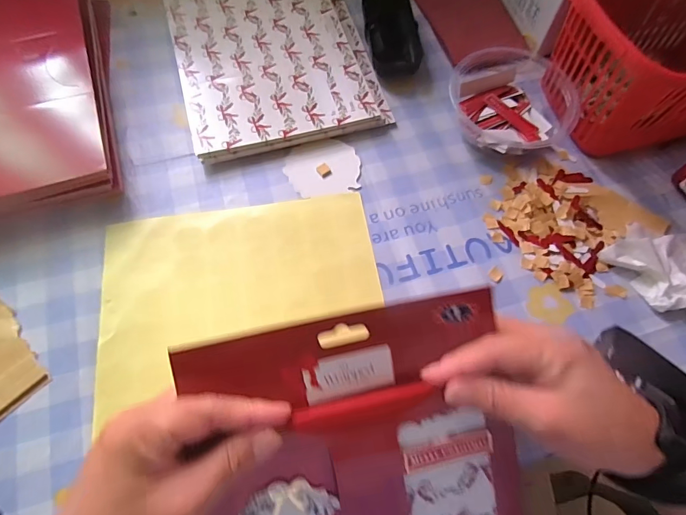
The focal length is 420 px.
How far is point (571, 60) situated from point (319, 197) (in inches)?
10.06

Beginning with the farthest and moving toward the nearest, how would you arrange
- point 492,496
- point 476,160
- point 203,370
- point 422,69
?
1. point 422,69
2. point 476,160
3. point 492,496
4. point 203,370

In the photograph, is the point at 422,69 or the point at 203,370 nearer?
the point at 203,370

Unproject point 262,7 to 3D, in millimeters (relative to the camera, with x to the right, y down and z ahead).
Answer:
(-88, -272, 462)

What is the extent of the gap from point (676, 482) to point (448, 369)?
0.417 ft

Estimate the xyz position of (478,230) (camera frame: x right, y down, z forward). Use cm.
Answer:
(11.8, -2.4, 36.8)

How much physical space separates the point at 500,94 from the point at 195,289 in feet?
1.122

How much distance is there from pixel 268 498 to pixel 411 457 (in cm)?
8.6

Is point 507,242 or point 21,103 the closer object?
point 507,242

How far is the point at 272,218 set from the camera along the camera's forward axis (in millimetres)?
365

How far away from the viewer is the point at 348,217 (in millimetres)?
370

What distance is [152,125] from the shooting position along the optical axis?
0.408 metres

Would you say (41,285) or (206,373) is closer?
(206,373)

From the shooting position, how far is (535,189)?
0.386 meters

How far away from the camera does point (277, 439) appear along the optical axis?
0.747 ft

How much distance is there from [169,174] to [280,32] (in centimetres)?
19.5

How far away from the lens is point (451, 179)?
39.1 centimetres

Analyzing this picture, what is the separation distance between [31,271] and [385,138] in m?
0.327

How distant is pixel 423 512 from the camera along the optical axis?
0.845 feet

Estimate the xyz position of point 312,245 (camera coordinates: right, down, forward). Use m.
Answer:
(-0.026, -0.010, 0.357)

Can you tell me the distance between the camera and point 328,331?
0.822 ft

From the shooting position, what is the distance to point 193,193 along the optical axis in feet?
1.240

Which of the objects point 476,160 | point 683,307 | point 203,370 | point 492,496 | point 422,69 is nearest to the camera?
point 203,370
